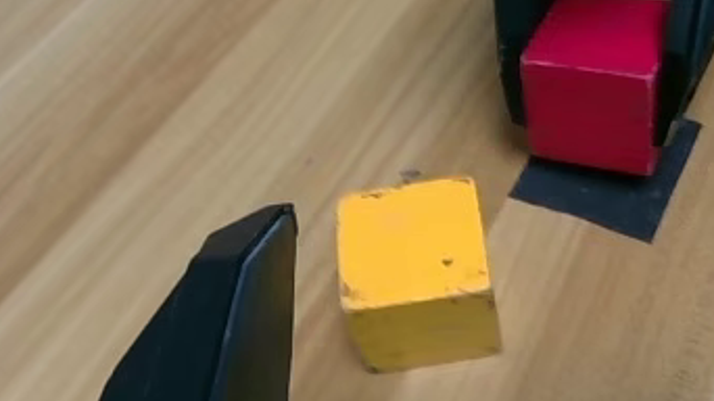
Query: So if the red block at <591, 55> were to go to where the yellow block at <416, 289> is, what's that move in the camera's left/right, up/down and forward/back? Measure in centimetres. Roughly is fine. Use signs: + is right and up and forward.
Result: -5, -7, -3
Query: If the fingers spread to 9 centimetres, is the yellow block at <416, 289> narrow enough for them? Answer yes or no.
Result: Yes.
